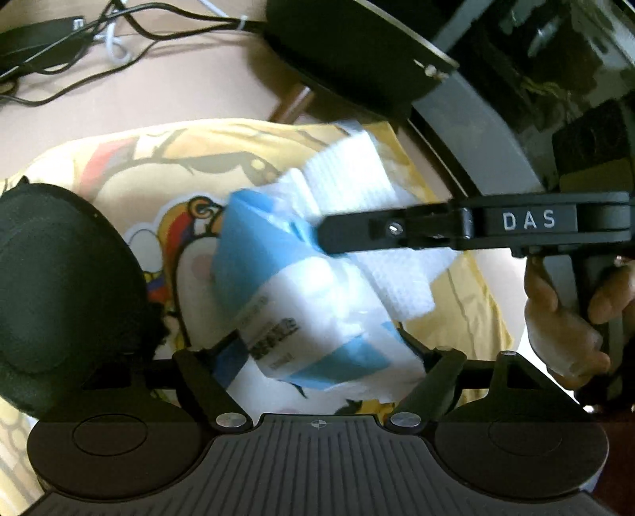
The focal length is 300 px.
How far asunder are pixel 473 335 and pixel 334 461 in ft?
0.91

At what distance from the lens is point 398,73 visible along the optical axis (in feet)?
0.67

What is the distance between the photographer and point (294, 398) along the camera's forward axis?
0.16 metres

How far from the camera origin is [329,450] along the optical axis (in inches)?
2.03

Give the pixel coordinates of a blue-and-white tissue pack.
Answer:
(286, 286)

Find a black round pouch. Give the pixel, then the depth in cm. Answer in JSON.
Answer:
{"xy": [67, 278], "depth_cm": 9.8}

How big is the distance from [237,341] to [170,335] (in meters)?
0.04

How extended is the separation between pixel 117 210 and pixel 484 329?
13.95 inches

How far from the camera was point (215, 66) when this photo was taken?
10.37 inches

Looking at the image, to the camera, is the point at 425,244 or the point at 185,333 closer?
the point at 425,244

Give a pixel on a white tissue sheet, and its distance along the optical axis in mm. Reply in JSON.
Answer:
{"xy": [349, 174], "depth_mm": 145}

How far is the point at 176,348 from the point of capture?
0.14 m

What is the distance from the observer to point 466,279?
0.31 meters

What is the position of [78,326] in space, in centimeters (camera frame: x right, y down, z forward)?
(-10.1, 2.8, 9.3)

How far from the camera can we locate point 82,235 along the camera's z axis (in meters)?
0.11

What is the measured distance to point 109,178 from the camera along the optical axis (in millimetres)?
156

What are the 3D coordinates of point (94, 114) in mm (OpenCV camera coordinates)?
(-182, -119, 168)

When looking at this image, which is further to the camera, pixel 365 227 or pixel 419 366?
pixel 365 227

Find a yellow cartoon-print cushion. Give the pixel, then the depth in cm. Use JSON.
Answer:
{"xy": [131, 158], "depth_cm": 17.0}

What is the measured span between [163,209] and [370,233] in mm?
129

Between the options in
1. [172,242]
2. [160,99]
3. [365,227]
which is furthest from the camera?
[160,99]
